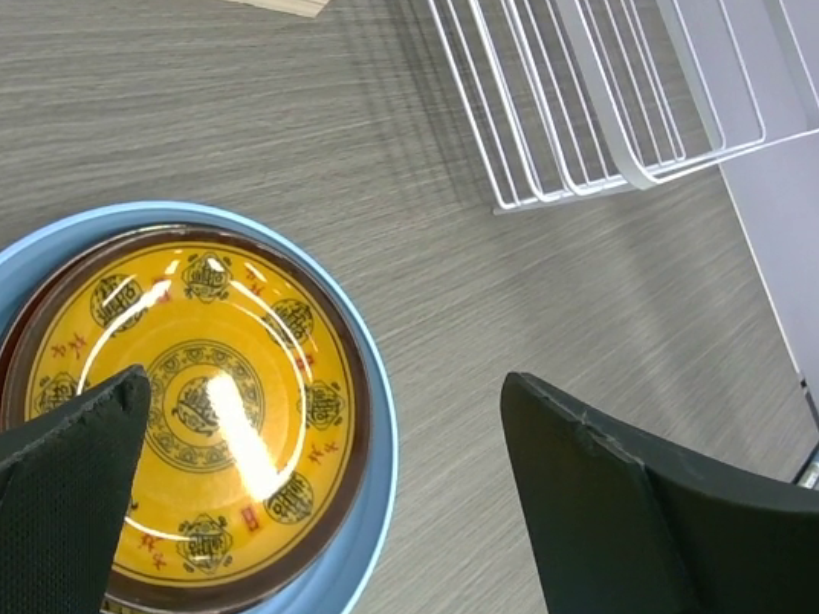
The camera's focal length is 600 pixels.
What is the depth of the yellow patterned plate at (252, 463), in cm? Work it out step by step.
True size ~ 15.1 cm
Edges: (99, 245), (289, 581)
Size in the image = sqrt((289 - 99)**2 + (581 - 245)**2) = 386 px
Distance from the camera = focal length * true size / size in the image = 600 * 15.1 / 386 = 23.5 cm
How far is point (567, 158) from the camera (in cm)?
46.0
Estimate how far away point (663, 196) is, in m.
0.534
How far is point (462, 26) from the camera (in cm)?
42.2
